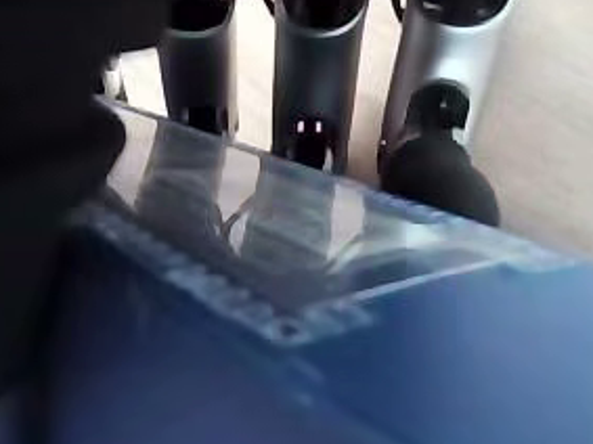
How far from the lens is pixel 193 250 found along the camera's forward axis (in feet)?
0.219

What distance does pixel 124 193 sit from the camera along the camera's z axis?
0.253 ft

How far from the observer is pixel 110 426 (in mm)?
64

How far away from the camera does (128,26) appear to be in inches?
2.51

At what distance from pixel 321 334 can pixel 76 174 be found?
0.088 ft

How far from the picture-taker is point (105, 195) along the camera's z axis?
0.075m

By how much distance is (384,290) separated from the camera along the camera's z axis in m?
0.066

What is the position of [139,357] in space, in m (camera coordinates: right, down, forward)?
(-0.015, 0.013, 0.061)

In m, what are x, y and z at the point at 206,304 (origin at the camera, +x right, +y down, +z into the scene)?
(-0.008, 0.007, 0.058)

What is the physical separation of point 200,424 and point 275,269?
0.018 metres

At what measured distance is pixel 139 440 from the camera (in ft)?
0.202

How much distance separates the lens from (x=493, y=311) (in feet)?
0.214

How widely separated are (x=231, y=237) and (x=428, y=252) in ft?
0.069

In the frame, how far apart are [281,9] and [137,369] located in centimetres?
10.7

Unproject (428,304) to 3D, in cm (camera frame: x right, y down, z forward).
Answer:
(1.2, 0.8, 6.4)

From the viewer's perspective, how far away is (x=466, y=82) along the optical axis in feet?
0.486

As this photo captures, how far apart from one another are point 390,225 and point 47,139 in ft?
0.132

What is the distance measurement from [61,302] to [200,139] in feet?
0.142
